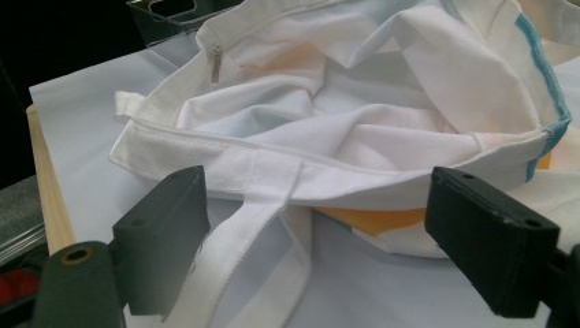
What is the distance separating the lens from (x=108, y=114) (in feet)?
1.19

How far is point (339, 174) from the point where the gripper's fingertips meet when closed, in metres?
0.05

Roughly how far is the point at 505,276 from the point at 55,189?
34.2cm

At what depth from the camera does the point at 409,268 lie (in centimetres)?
16.7

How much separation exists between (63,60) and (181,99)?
782 millimetres

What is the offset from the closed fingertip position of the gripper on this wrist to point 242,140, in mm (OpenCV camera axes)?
(-34, -19, 51)

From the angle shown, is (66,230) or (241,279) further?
(66,230)

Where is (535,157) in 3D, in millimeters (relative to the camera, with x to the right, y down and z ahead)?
(112, -3, 134)

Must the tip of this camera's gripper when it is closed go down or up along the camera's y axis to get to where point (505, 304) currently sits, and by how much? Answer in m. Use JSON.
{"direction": "down", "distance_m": 0.026}

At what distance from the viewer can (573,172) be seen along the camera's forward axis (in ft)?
0.55

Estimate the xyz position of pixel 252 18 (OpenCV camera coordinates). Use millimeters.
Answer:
(-37, -144, 293)

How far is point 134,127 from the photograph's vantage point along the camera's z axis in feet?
0.62

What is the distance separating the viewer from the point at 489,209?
0.07 meters

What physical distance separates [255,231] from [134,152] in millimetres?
122

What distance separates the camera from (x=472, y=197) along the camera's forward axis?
0.08 m

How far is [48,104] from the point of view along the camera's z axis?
411 millimetres

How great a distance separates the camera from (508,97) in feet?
0.52

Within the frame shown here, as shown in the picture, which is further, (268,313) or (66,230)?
(66,230)

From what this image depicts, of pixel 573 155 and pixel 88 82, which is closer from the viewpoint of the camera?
pixel 573 155

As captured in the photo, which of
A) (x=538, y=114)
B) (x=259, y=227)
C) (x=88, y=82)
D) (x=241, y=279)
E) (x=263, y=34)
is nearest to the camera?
(x=259, y=227)

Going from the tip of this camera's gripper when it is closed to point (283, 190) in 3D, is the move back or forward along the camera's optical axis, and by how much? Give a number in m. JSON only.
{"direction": "forward", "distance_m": 0.035}

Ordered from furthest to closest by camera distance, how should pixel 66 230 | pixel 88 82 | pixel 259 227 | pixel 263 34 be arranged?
pixel 88 82, pixel 263 34, pixel 66 230, pixel 259 227

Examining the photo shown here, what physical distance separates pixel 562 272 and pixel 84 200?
30.0 cm

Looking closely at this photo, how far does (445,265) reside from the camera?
6.51 inches

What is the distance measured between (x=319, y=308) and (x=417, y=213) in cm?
7.6

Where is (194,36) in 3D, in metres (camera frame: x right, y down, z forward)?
(-0.110, -0.148, 0.344)

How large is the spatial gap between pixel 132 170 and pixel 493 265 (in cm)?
19.2
